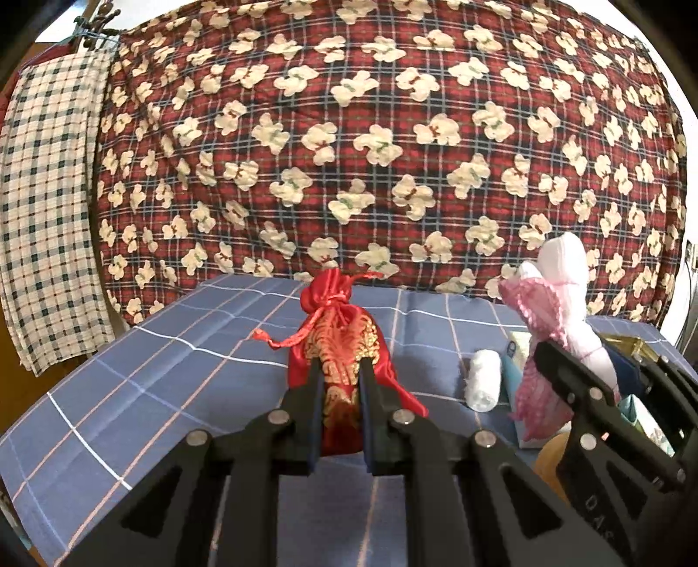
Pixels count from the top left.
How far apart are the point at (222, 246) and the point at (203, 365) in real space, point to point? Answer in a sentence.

My estimate is 35.4 cm.

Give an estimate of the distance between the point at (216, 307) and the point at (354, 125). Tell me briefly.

Just about 37.0 cm.

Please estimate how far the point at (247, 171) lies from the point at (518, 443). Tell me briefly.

roughly 54.9 cm

